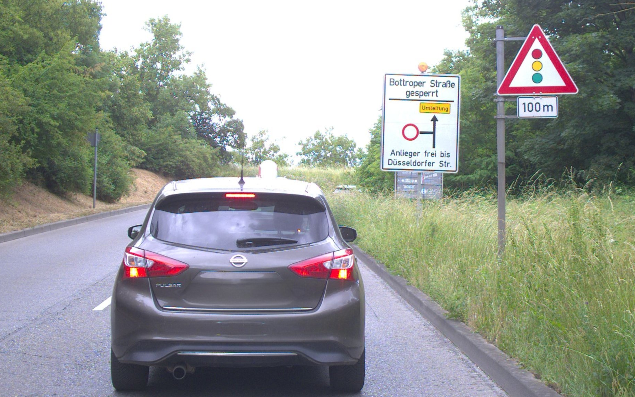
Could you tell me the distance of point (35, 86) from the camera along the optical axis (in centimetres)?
3475

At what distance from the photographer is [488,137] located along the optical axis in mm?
36627

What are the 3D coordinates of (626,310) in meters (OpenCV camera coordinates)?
(1.94, 0.70, 7.41)

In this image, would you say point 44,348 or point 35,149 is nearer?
point 44,348

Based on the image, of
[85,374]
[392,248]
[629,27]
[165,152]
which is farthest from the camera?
[165,152]

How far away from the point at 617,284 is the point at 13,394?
4.20 meters

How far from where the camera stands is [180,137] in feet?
241

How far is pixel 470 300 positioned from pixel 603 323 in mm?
4663

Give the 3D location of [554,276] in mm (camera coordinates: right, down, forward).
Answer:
(1845, 597, 9203)

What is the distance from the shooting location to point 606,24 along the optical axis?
32.4 metres

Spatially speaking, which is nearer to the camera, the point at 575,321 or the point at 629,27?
the point at 575,321

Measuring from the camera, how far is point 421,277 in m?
15.8

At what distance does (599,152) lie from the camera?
36.9 m

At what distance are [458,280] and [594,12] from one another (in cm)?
1987

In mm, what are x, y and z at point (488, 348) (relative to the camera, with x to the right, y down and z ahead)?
(1440, 1254, 9956)

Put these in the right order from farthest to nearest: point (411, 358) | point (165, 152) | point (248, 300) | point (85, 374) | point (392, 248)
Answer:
point (165, 152), point (392, 248), point (411, 358), point (85, 374), point (248, 300)

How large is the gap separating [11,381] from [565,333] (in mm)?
4048

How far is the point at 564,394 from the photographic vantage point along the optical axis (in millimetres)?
7647

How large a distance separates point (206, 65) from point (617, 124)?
4993 cm

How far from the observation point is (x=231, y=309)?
774cm

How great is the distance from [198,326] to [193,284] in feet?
0.93

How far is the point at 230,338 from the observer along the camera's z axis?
766 centimetres
